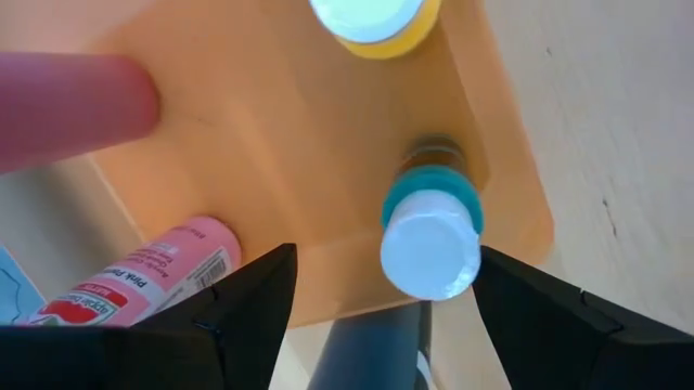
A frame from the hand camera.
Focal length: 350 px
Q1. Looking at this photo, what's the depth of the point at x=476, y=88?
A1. 6.6 inches.

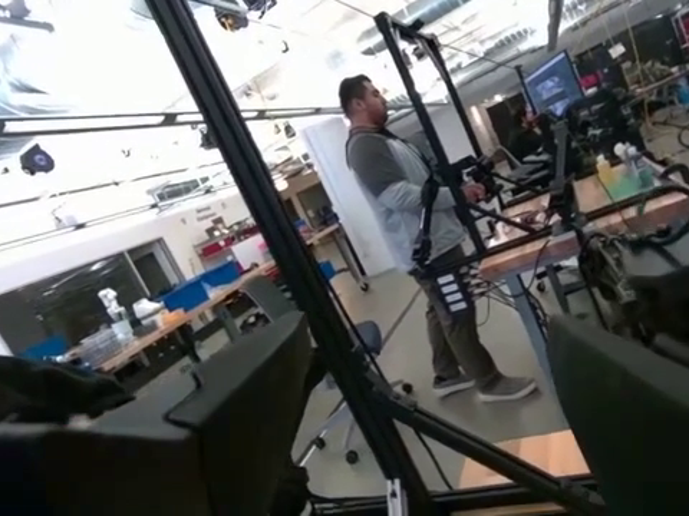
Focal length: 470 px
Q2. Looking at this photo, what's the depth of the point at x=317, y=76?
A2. 200.8 inches.

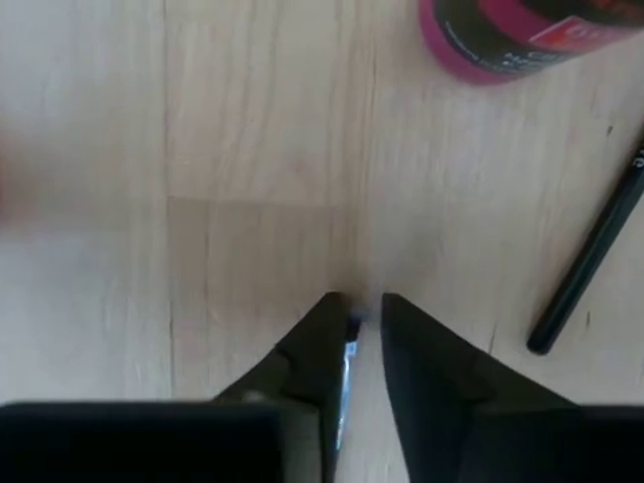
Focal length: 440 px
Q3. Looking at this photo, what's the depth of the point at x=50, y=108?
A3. 3.9 inches.

